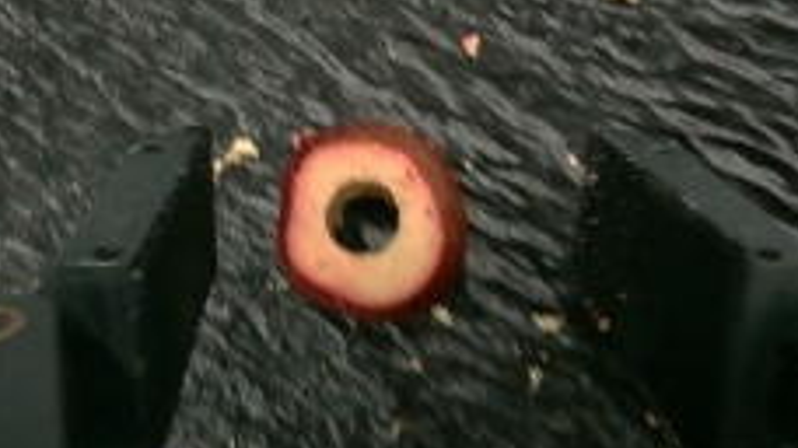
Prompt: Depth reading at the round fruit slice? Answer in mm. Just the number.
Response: 114

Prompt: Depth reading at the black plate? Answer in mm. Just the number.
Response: 135

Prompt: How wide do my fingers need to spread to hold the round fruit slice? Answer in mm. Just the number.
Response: 27

